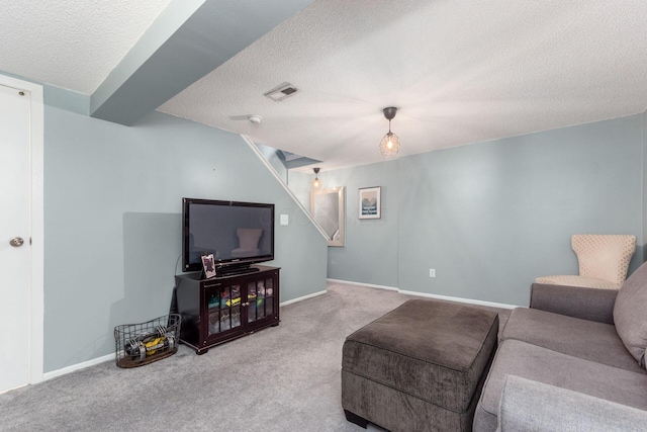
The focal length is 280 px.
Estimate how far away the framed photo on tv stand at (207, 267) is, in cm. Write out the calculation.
Edge pixels: (206, 254), (210, 278)
True size ≈ 21.3 cm
Size in pixels = √((210 - 206)² + (278 - 254)²) = 24 px
Depth = focal length · true size / size in pixels = 280 · 21.3 / 24 = 248.5 cm
